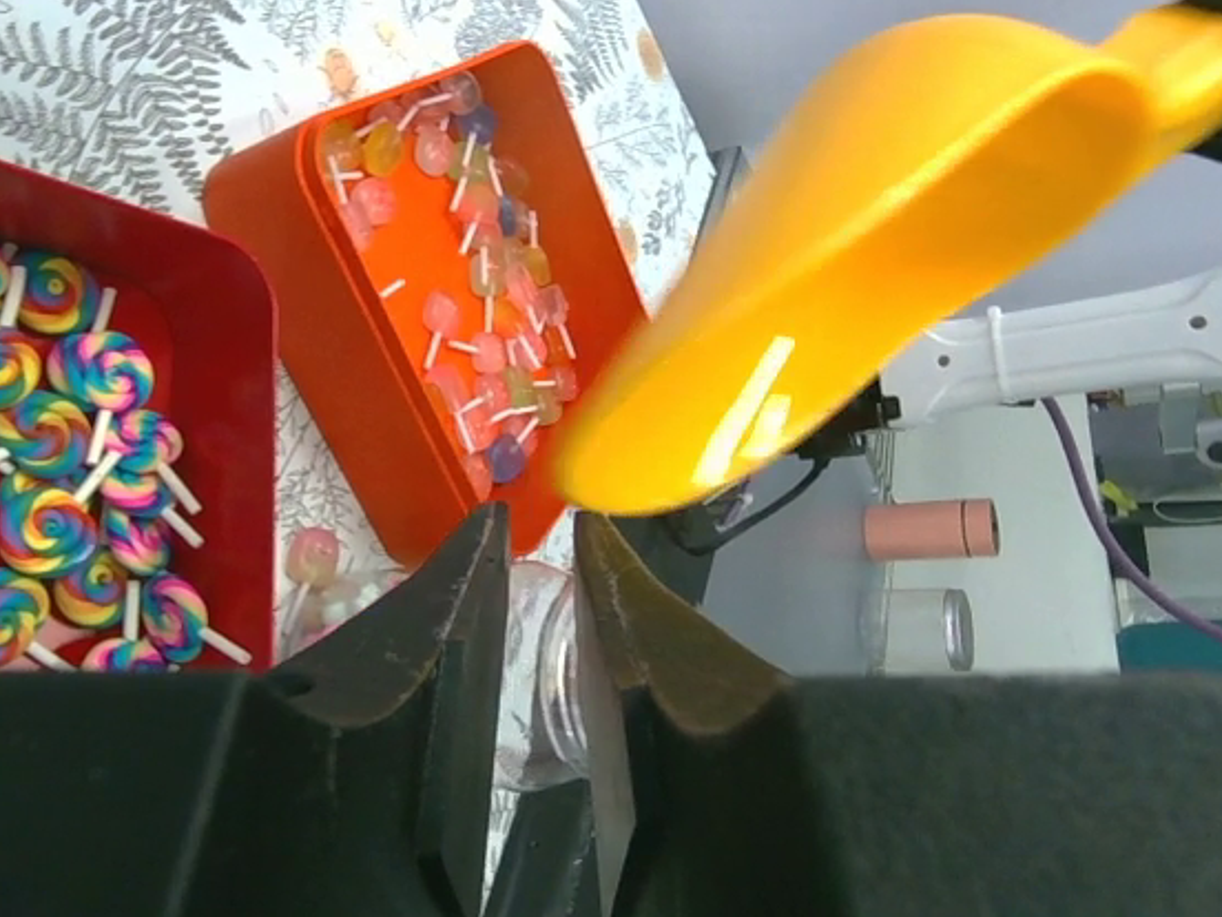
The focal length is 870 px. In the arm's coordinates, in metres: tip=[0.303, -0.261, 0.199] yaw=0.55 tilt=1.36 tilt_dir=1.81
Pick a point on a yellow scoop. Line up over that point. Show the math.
Yellow scoop: at (959, 145)
Going straight down, the gripper lands at: (46, 591)
Error right in the image ≈ -0.007 m, ignoring height (the point only appears right of the landing spot because of the viewpoint)
Error up in the image ≈ 0.043 m
Image right, in the arm's axes = (cos(yaw), sin(yaw)) = (cos(0.55), sin(0.55)) = (0.853, 0.523)
Image up, in the arm's axes = (-sin(yaw), cos(yaw)) = (-0.523, 0.853)
Move = error right × image right + error up × image up = -0.007 × (0.853, 0.523) + 0.043 × (-0.523, 0.853) = (-0.028, 0.033) m
Goal = tip + move = (0.303, -0.261) + (-0.028, 0.033) = (0.275, -0.228) m
Length of the move = √((-0.028)² + 0.033²) = 0.043 m
Already lined up (within 0.02 m)? 0.043 ≥ 0.02, so no
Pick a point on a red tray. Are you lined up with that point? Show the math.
Red tray: at (193, 300)
Going straight down, the gripper lands at: (46, 591)
Error right in the image ≈ 0.018 m
Error up in the image ≈ 0.091 m
Image right, in the arm's axes = (cos(yaw), sin(yaw)) = (cos(0.55), sin(0.55)) = (0.853, 0.523)
Image up, in the arm's axes = (-sin(yaw), cos(yaw)) = (-0.523, 0.853)
Move = error right × image right + error up × image up = 0.018 × (0.853, 0.523) + 0.091 × (-0.523, 0.853) = (-0.032, 0.087) m
Goal = tip + move = (0.303, -0.261) + (-0.032, 0.087) = (0.271, -0.174) m
Length of the move = √((-0.032)² + 0.087²) = 0.093 m
Lined up (within 0.02 m)? 0.093 ≥ 0.02, so no
